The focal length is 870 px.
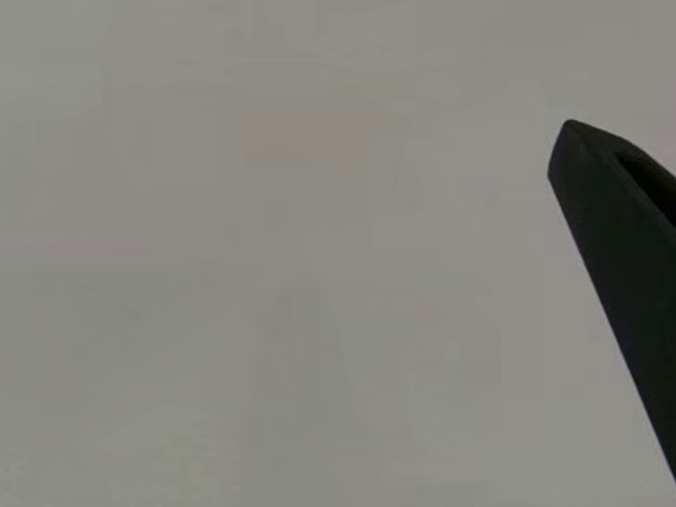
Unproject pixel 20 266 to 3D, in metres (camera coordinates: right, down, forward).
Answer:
(-0.090, 0.004, 0.237)

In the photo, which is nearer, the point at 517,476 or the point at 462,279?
the point at 517,476

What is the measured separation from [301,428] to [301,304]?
0.126ft

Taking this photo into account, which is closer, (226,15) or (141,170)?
(141,170)

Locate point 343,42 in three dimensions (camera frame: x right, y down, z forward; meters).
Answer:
(0.001, -0.080, 0.330)

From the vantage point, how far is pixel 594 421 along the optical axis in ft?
0.726

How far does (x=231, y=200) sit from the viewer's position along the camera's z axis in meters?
0.264

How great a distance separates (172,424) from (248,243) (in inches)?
2.53

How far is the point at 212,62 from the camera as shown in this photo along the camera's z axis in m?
0.315

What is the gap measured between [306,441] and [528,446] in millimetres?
50

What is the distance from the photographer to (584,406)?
224 millimetres

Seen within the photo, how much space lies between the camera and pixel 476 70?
0.322 m

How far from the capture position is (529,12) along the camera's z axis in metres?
0.354

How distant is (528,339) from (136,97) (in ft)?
0.500

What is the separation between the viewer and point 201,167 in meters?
0.273

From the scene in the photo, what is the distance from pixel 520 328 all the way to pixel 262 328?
0.217 feet

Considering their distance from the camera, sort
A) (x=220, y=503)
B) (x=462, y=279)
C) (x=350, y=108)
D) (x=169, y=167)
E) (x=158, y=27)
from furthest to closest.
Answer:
(x=158, y=27) > (x=350, y=108) > (x=169, y=167) > (x=462, y=279) > (x=220, y=503)

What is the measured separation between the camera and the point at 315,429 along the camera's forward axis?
211 mm

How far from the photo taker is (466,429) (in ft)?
0.708

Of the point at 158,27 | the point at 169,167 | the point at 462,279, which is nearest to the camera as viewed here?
the point at 462,279

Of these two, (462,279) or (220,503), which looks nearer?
(220,503)

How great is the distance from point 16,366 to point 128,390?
1.19 inches

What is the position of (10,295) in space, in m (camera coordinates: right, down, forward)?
(-0.090, 0.012, 0.229)
